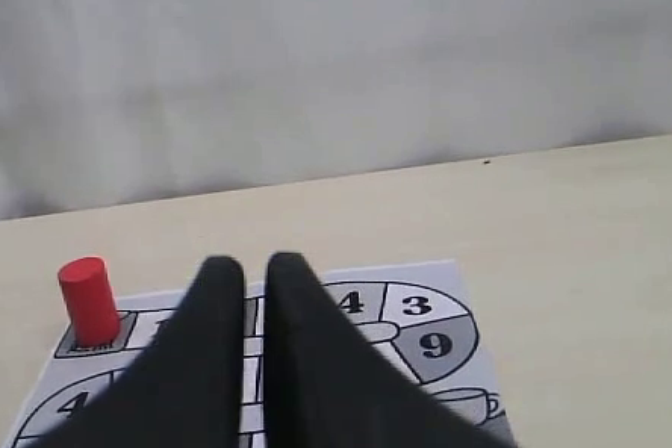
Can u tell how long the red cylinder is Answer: about 6.2cm
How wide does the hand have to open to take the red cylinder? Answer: about 3.2cm
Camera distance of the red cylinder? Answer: about 52.4cm
